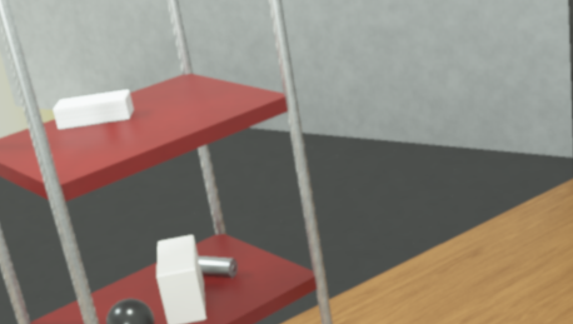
Find the distance between the ball @ (130,322) and the block @ (180,280). (Unit: cm)
Answer: 5.6 cm
Give me the depth of the ball @ (130,322). (Unit: cm)
Answer: 76.3 cm
Tell me if the spot at pixel (46,320) is beyond 210 cm from the camera.
Answer: no
Distance of the block @ (180,280) from the lens, in cm?
Answer: 79.0 cm
Let me know the depth of the spot at pixel (184,287). (Unit: cm)
Answer: 79.3 cm
please estimate depth for the spot at pixel (308,195)
(Unit: cm)
Answer: 81.9 cm
What's the straight distance from the spot at pixel (46,320) over to the spot at pixel (144,159), in cm?
Answer: 22.9 cm
